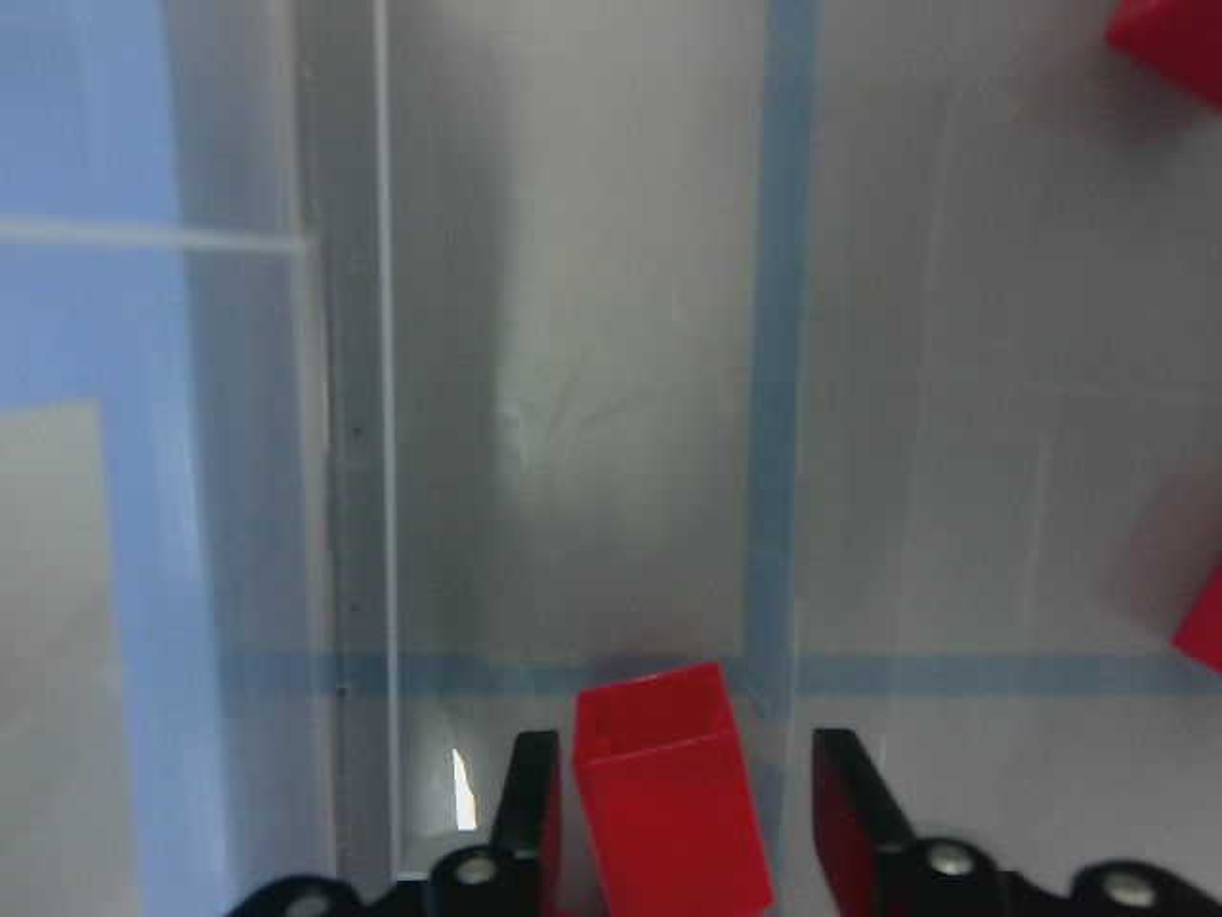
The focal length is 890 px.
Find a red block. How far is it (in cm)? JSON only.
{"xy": [669, 791], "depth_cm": 16.3}
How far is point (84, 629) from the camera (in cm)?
18.7
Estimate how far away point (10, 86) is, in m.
0.169
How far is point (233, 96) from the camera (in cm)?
15.6
